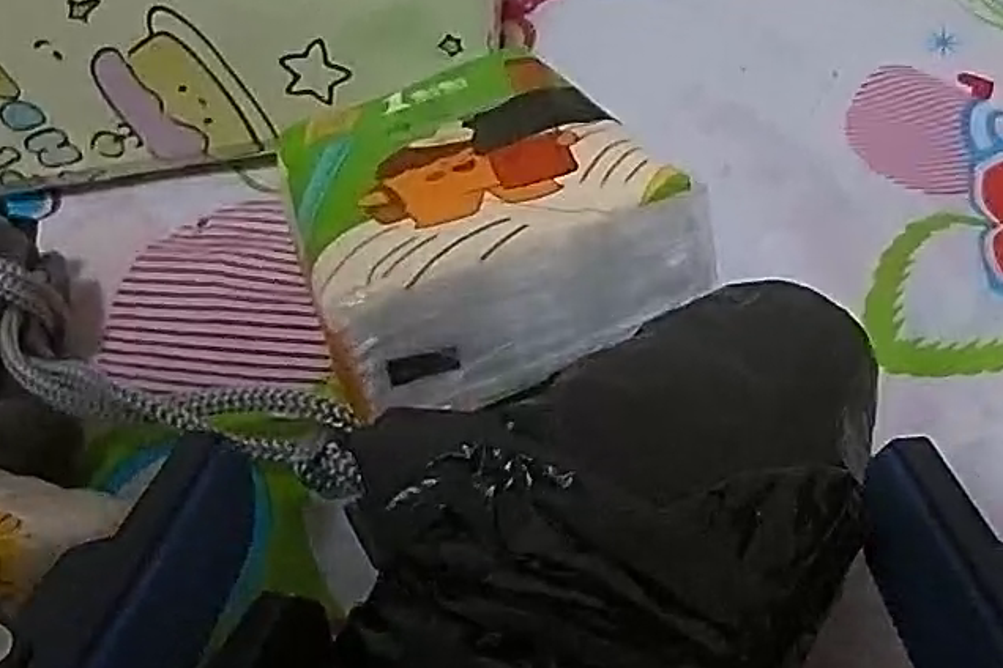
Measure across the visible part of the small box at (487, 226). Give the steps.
Actual size ≈ 5.1 cm
Edges: (315, 293), (659, 160)
Size in the image = sqrt((659 - 315)^2 + (293 - 160)^2) = 369 px
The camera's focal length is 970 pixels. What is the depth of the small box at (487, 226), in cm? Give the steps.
Depth = focal length * actual size / size in the image = 970 * 5.1 / 369 = 13.4 cm
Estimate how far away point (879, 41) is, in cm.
21.4
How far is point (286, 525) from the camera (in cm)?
14.1
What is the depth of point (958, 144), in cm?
18.5
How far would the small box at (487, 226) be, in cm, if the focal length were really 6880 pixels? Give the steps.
Depth = focal length * actual size / size in the image = 6880 * 5.1 / 369 = 95.1 cm
